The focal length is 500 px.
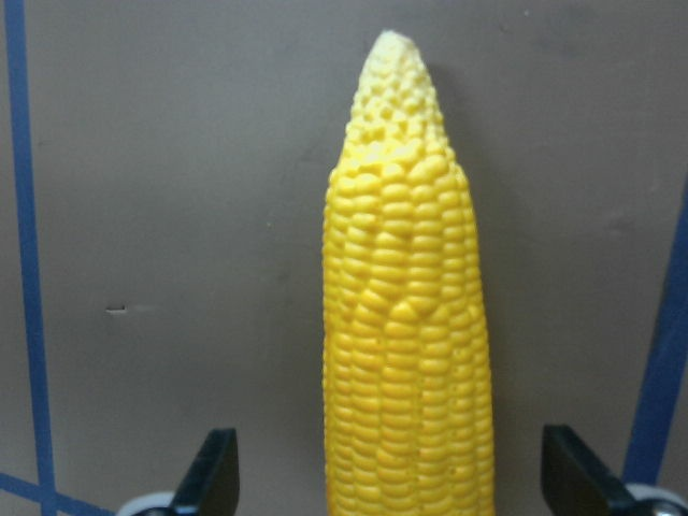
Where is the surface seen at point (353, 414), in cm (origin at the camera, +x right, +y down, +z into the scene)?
(0.1, 4.0, 12.8)

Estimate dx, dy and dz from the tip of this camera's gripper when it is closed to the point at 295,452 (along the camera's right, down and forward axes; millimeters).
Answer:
(-32, 15, 26)

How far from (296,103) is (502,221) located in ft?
0.248

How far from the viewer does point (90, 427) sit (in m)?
0.216

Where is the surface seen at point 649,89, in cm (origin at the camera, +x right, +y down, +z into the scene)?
(8.0, -4.5, 13.2)

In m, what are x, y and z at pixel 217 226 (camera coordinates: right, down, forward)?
(-0.047, -0.011, 0.179)

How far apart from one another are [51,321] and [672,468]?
236 millimetres

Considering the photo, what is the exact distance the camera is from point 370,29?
0.151 m

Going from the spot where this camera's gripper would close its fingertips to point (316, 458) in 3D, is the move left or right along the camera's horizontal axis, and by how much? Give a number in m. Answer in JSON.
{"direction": "left", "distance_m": 0.024}

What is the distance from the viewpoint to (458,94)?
0.147 meters

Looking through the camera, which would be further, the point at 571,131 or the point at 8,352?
the point at 8,352

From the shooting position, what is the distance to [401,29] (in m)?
0.148

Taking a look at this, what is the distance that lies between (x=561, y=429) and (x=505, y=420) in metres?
0.023

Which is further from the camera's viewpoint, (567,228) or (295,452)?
(295,452)

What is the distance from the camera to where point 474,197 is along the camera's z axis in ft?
0.494

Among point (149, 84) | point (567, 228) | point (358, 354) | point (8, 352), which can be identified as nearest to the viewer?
point (358, 354)

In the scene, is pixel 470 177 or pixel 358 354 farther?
pixel 470 177

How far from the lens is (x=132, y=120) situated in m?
0.181

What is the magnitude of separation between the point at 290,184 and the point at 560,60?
0.089 m

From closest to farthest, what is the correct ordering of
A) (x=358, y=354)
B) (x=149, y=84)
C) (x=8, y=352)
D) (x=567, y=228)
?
(x=358, y=354)
(x=567, y=228)
(x=149, y=84)
(x=8, y=352)

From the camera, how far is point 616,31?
131 millimetres

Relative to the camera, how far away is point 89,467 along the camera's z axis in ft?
0.726

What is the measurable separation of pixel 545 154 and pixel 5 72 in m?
0.203

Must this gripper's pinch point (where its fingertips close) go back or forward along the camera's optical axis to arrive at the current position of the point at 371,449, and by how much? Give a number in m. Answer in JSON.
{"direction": "back", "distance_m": 0.035}

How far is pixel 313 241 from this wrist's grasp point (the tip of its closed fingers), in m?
0.069

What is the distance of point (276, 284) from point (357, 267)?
0.200ft

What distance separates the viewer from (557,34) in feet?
0.445
